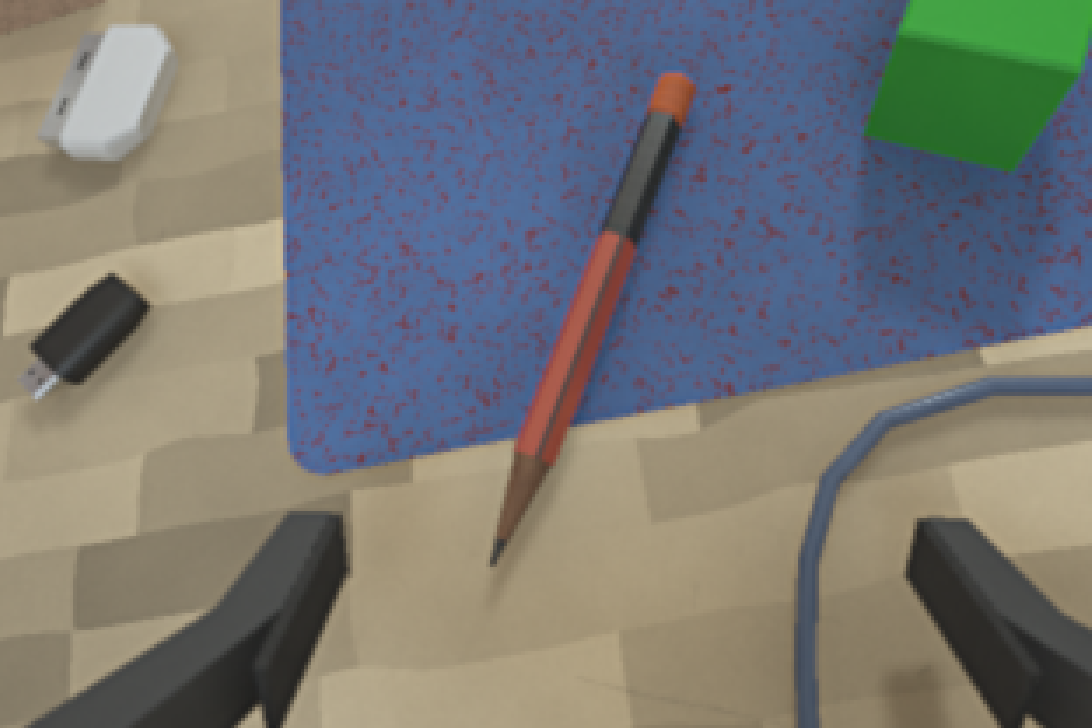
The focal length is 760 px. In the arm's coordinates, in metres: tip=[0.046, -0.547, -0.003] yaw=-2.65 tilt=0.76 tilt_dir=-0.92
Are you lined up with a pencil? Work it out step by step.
Pencil: pixel (593, 302)
Spot straight below the gripper: (637, 558)
Offset right in the picture ≈ -0.008 m
Offset up in the picture ≈ 0.047 m
Picture right, in the arm's axes = (cos(yaw), sin(yaw)) = (cos(-2.65), sin(-2.65)) = (-0.882, -0.472)
Picture up, in the arm's axes = (-sin(yaw), cos(yaw)) = (0.472, -0.882)
Move = offset right × picture right + offset up × picture up = -0.008 × (-0.882, -0.472) + 0.047 × (0.472, -0.882) = (0.029, -0.038) m
New position = tip + move = (0.046, -0.547) + (0.029, -0.038) = (0.075, -0.585) m
Length of the move = √(0.029² + (-0.038)²) = 0.048 m
Lined up (within 0.02 m)? 0.048 ≥ 0.02, so no
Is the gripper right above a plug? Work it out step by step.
Plug: pixel (85, 334)
Spot straight below the gripper: (637, 558)
Offset right in the picture ≈ -0.117 m
Offset up in the picture ≈ 0.047 m
Picture right, in the arm's axes = (cos(yaw), sin(yaw)) = (cos(-2.65), sin(-2.65)) = (-0.882, -0.472)
Picture up, in the arm's axes = (-sin(yaw), cos(yaw)) = (0.472, -0.882)
Move = offset right × picture right + offset up × picture up = -0.117 × (-0.882, -0.472) + 0.047 × (0.472, -0.882) = (0.125, 0.014) m
New position = tip + move = (0.046, -0.547) + (0.125, 0.014) = (0.171, -0.533) m
Length of the move = √(0.125² + 0.014²) = 0.126 m
Lined up (within 0.02 m)? 0.126 ≥ 0.02, so no
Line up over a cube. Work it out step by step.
Cube: pixel (992, 40)
Spot straight below the gripper: (637, 558)
Offset right in the picture ≈ 0.064 m
Offset up in the picture ≈ 0.084 m
Picture right, in the arm's axes = (cos(yaw), sin(yaw)) = (cos(-2.65), sin(-2.65)) = (-0.882, -0.472)
Picture up, in the arm's axes = (-sin(yaw), cos(yaw)) = (0.472, -0.882)
Move = offset right × picture right + offset up × picture up = 0.064 × (-0.882, -0.472) + 0.084 × (0.472, -0.882) = (-0.017, -0.104) m
New position = tip + move = (0.046, -0.547) + (-0.017, -0.104) = (0.029, -0.651) m
Length of the move = √((-0.017)² + (-0.104)²) = 0.105 m
Lined up to begin with (within 0.02 m)? 0.105 ≥ 0.02, so no
